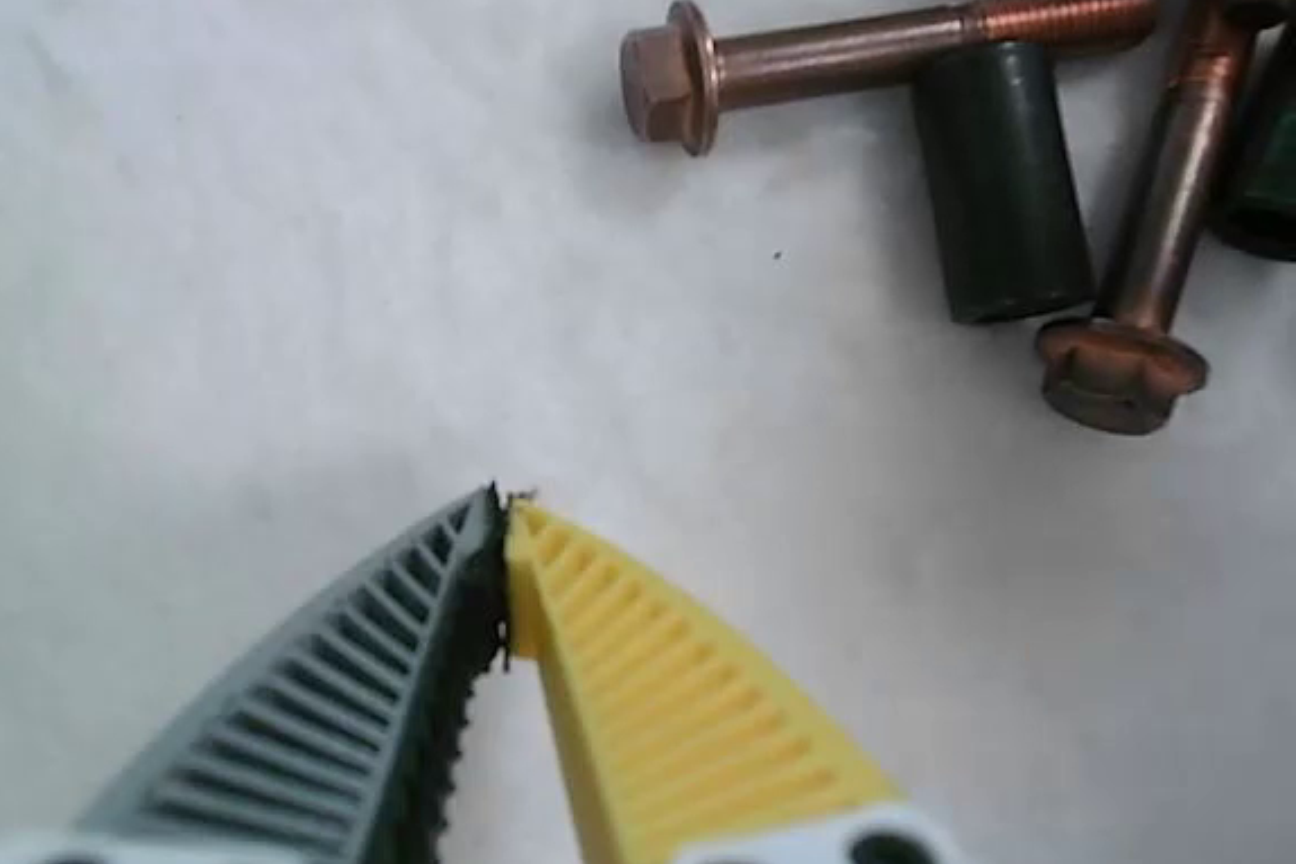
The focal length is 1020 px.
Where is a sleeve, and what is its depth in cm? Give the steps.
Pixel: (1003, 177)
Endpoints: (975, 51), (1025, 317)
Apparent size = sqrt((1025 - 975)^2 + (317 - 51)^2) = 271 px
Real size ≈ 4.1 cm
Depth = focal length * real size / apparent size = 1020 * 4.1 / 271 = 15.4 cm
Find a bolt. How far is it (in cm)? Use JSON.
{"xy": [879, 39], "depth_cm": 15.5}
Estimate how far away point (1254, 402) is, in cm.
14.8
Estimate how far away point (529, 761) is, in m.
0.15
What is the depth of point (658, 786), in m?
0.08
